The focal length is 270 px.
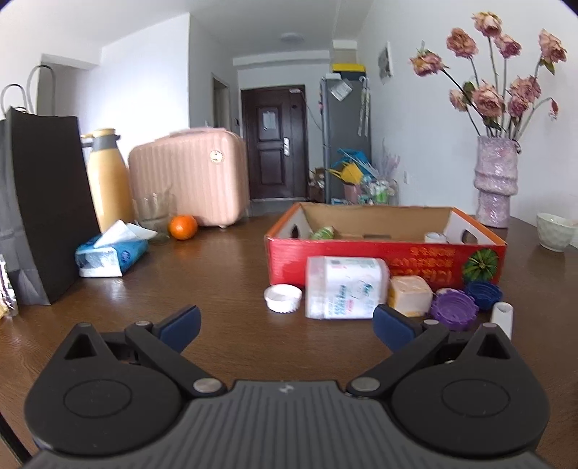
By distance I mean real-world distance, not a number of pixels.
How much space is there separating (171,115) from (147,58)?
0.864 m

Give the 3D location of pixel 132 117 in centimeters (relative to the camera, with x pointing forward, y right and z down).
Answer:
(251.0, -179.4, -142.9)

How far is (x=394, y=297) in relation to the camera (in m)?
0.276

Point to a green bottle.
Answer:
(323, 233)

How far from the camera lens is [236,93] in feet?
13.959

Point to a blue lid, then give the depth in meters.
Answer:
[483, 284], 0.276 meters

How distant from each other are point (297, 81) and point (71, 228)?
15.784ft

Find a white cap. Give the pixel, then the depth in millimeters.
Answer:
(283, 298), 314 millimeters

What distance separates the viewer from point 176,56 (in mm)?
2272

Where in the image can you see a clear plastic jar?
(344, 287)

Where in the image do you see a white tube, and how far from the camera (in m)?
[503, 318], 0.211 m

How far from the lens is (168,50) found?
2.241 m

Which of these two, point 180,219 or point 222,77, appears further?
point 222,77

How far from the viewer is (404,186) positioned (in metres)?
1.929

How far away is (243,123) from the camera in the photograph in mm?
4598

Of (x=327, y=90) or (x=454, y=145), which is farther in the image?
(x=327, y=90)

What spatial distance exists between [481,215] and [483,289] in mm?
448

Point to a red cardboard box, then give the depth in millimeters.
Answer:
[402, 258], 307 millimeters

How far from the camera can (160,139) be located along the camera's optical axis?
0.593m

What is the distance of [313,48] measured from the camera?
11.789 ft

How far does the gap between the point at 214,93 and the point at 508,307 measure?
4.178m

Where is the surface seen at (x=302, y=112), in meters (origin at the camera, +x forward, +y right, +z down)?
(4.457, 0.269, -2.290)

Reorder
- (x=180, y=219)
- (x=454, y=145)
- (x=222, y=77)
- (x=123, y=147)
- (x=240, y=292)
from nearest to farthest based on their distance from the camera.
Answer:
(x=240, y=292) < (x=180, y=219) < (x=454, y=145) < (x=123, y=147) < (x=222, y=77)
